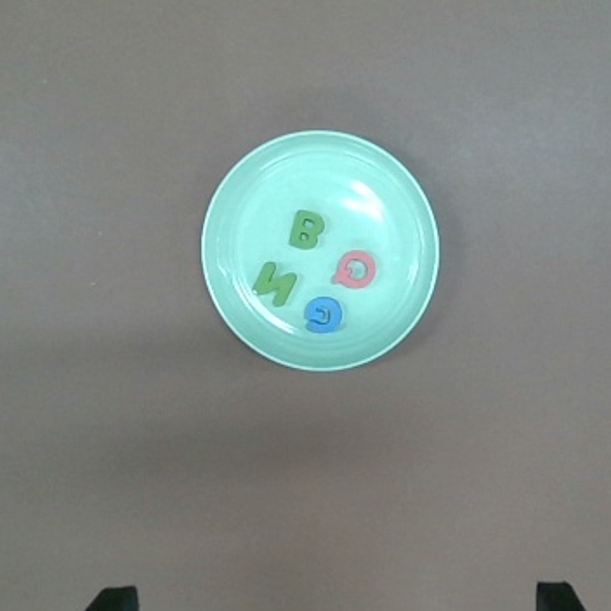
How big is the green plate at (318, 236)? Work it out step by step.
Actual size ≈ 19.8 cm
Edges: (236, 166), (405, 336)
Apparent size = sqrt((405 - 236)^2 + (336 - 166)^2) = 240 px
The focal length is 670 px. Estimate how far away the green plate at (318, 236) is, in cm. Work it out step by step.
Distance from the camera = focal length * actual size / apparent size = 670 * 19.8 / 240 = 55.3 cm
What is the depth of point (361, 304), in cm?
58.7
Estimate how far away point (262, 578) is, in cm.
64.2
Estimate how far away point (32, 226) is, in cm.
58.6
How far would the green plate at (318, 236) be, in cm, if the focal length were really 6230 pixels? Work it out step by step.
Distance from the camera = focal length * actual size / apparent size = 6230 * 19.8 / 240 = 514.0 cm
